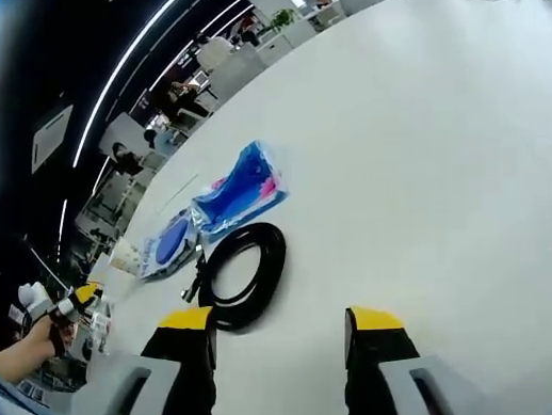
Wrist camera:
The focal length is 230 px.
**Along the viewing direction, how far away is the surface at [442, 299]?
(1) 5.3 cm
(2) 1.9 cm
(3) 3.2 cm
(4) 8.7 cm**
(4) 8.7 cm

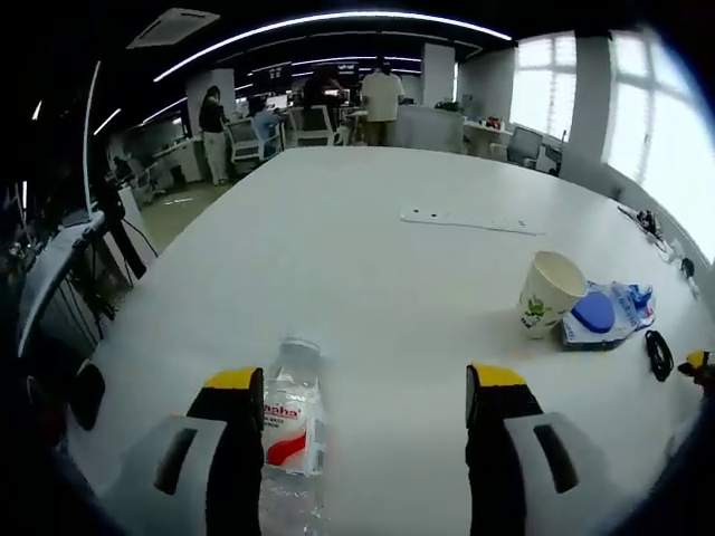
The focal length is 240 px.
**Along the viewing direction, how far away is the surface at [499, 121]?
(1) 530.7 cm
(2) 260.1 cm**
(2) 260.1 cm

